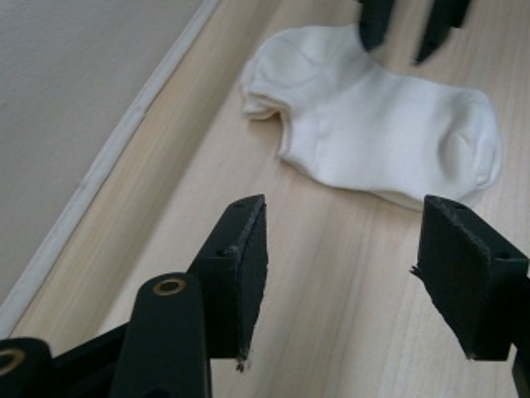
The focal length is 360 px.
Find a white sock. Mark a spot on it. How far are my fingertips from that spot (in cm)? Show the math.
Where the fingertips would meet: pixel (343, 223), depth ≈ 11.4 cm
White sock: pixel (391, 135), depth ≈ 20.5 cm
Ahead = object depth - fingertip depth = 20.5 - 11.4 = 9.1 cm
Right of the fingertips ≈ 3.5 cm
Down from the fingertips ≈ -4.4 cm
Straight-line distance = √(ahead² + right² + down²) = √(9.1² + 3.5² + (-4.4)²) = 10.7 cm
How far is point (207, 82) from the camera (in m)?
0.219
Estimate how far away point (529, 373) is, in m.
0.066
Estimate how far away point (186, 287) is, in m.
0.068
